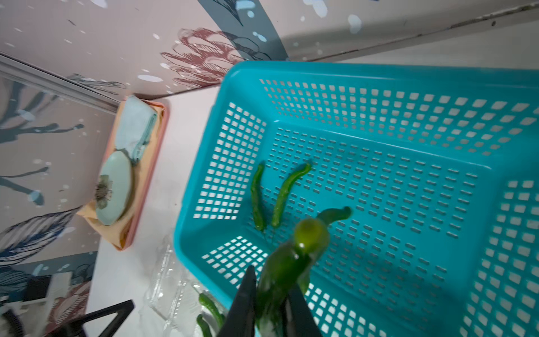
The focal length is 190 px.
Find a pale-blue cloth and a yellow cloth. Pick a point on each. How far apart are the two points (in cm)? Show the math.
Pale-blue cloth: pixel (139, 116), depth ≈ 51.9 cm
Yellow cloth: pixel (115, 232), depth ≈ 48.1 cm
Difference across the image ≈ 28.7 cm
Depth difference = 51.9 − 48.1 = 3.8 cm
Straight-line distance = √(difference across the image² + depth difference²) = √(28.7² + 3.8²) = 29.0 cm
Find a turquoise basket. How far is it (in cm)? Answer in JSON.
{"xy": [418, 142], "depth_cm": 21.7}
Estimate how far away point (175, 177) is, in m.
0.440
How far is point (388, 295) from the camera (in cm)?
22.1
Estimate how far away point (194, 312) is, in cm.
35.4
